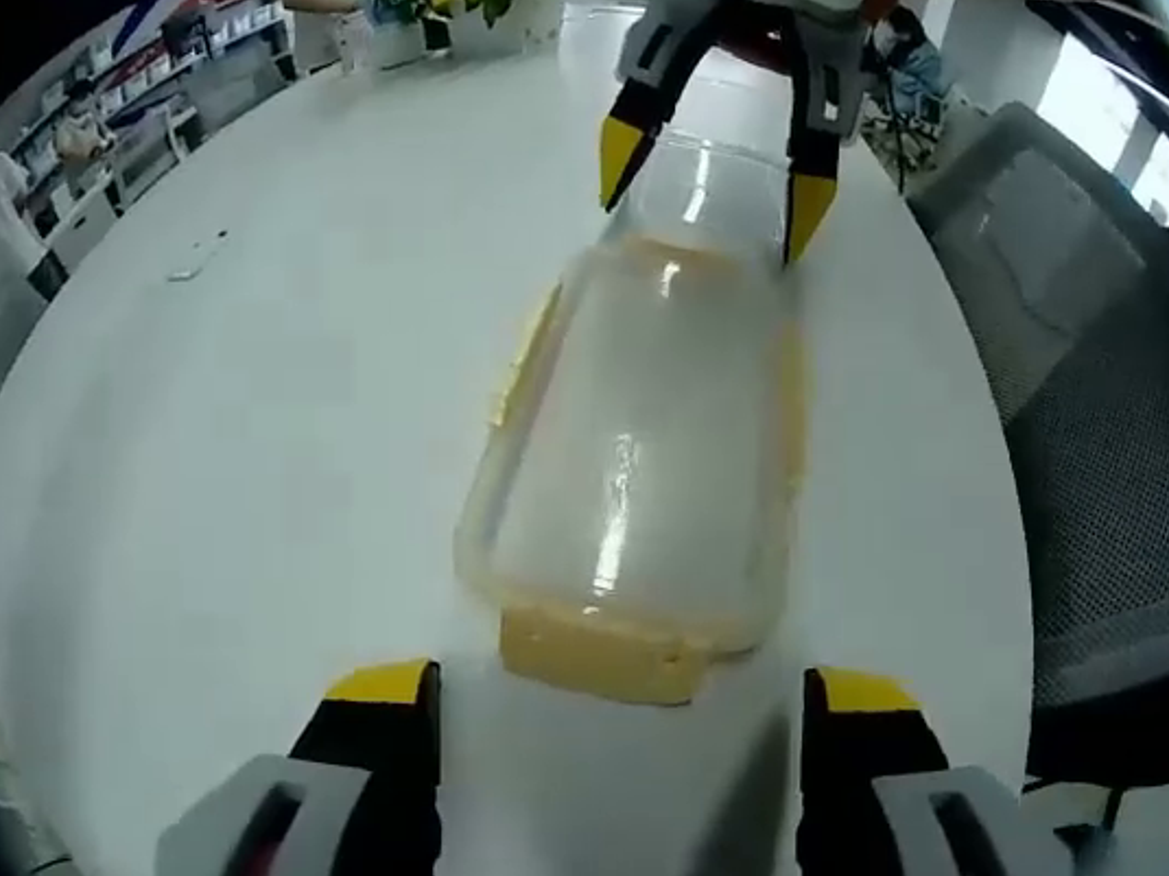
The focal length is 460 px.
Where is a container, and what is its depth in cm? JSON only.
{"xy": [626, 525], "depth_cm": 16.1}
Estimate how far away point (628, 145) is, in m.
0.18
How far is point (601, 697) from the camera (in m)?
0.13
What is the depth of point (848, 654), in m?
0.14
